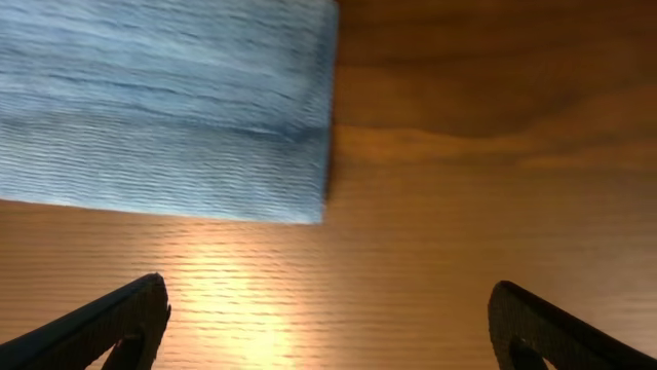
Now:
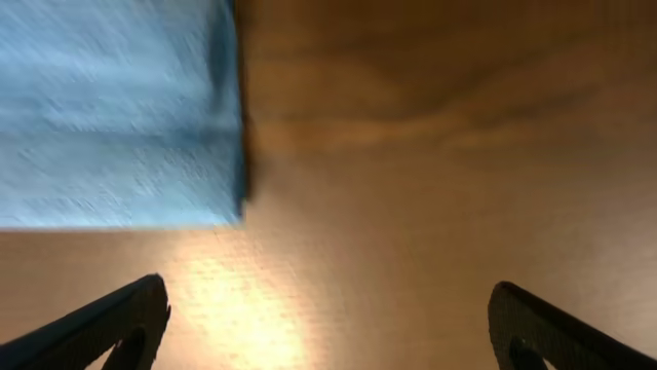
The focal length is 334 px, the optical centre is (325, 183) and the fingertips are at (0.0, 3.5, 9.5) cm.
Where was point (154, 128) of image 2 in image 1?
[247, 122]
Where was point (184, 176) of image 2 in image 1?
[274, 171]
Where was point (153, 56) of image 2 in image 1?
[264, 53]
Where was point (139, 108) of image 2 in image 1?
[234, 102]
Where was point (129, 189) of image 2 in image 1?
[219, 180]
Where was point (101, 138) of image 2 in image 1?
[194, 128]
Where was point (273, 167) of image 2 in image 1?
[353, 169]
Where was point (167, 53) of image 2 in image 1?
[278, 52]
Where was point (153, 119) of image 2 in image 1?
[247, 114]
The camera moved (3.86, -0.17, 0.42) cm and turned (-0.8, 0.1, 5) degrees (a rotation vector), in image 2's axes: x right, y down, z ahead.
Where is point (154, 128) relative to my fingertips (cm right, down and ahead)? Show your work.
Same point in image 1: (247, 122)
Lens distortion: small
With the camera's turn undone = (247, 122) rotated by (0.8, -0.1, -5) degrees = (241, 124)
Disparity in x = 241 - 154 = 87 px
Pixels from centre = 241 - 325 = -84 px
Depth = (focal length * move right - pixels from centre * move ahead) / disparity = (334 * 3.86 - (-84) * 0.42) / 87 = (1289.24 - (-35.28)) / 87 = 1324.52 / 87 = 15.2 cm
Right of the camera = (x - centre x) * depth / focal length = (154 - 325) * 15.2 / 334 = -7.8 cm
Down from the camera = (y - centre y) * depth / focal length = (128 - 183) * 15.2 / 334 = -2.5 cm
Offset = (right, down, depth) - fingertips = (-7.8, -2.5, 15.2) - (0.0, 3.5, 9.5) = (-7.8, -6.0, 5.7) cm
Between the fingers? no
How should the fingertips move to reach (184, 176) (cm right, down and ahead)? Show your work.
Same point in image 1: (274, 171)
Lens distortion: small
With the camera's turn undone = (274, 171) rotated by (0.8, -0.1, -5) degrees = (272, 171)
Disparity in x = 272 - 184 = 88 px
Pixels from centre = 272 - 325 = -53 px
Depth = (focal length * move right - pixels from centre * move ahead) / disparity = (334 * 3.86 - (-53) * 0.42) / 88 = (1289.24 - (-22.26)) / 88 = 1311.5 / 88 = 14.9 cm
Right of the camera = (x - centre x) * depth / focal length = (184 - 325) * 14.9 / 334 = -6.3 cm
Down from the camera = (y - centre y) * depth / focal length = (176 - 183) * 14.9 / 334 = -0.3 cm
Offset = (right, down, depth) - fingertips = (-6.3, -0.3, 14.9) - (0.0, 3.5, 9.5) = (-6.3, -3.8, 5.4) cm
Between the fingers? no
